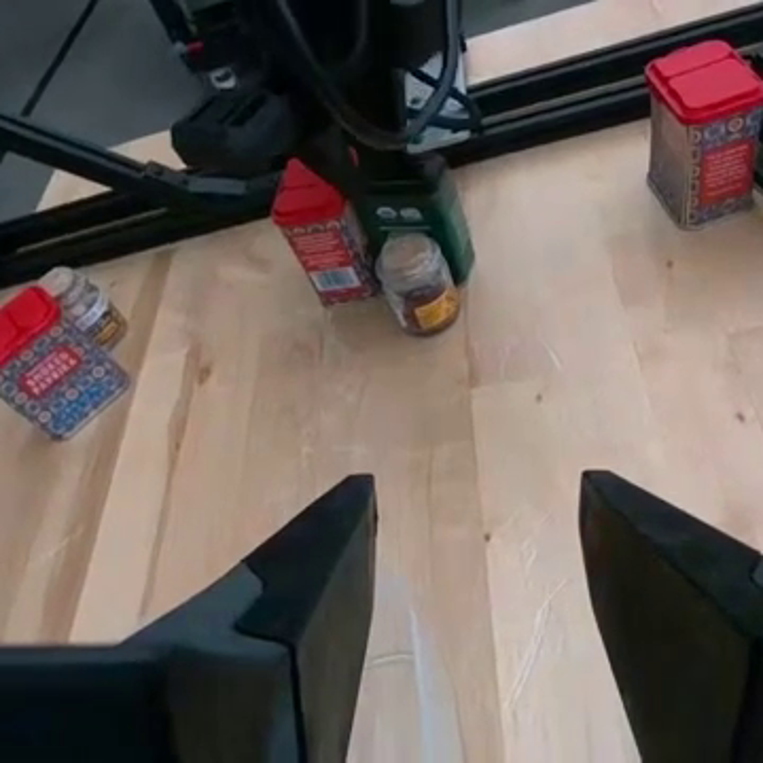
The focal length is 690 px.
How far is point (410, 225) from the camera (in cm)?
41.2
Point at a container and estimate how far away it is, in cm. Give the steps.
Pixel: (706, 85)
Edges: (652, 135), (756, 133)
Span in pixels = √((756 − 652)² + (135 − 133)²) = 104 px
Physical span ≈ 5.8 cm
Distance from the camera = focal length × physical span / span in pixels = 690 × 5.8 / 104 = 38.5 cm
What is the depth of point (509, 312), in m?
0.422
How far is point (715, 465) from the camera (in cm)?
32.7
